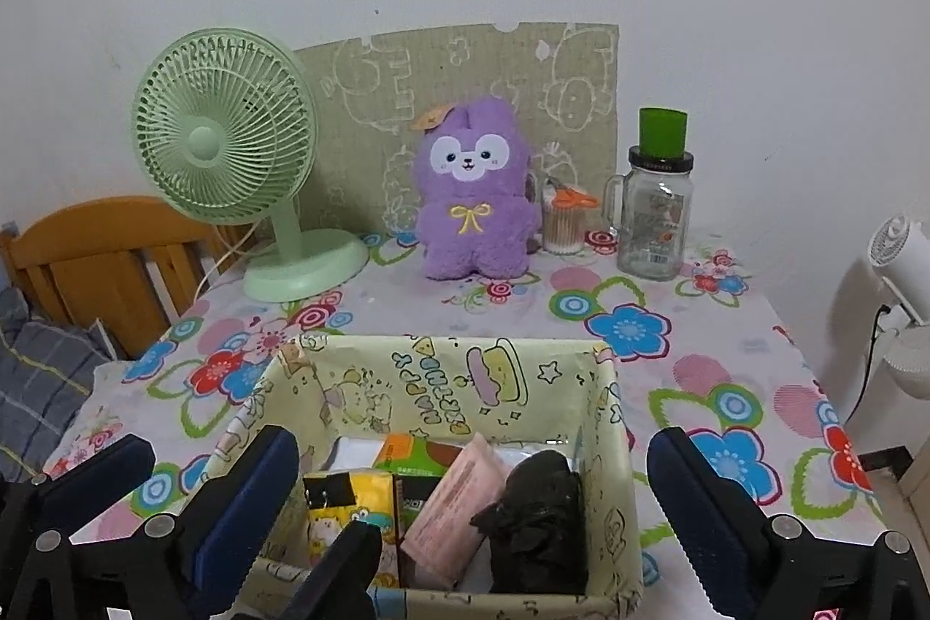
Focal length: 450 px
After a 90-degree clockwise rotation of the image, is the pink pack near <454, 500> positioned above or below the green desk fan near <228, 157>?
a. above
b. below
b.
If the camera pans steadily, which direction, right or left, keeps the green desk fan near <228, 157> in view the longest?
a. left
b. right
a.
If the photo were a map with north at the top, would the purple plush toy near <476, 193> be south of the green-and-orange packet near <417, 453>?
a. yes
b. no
b.
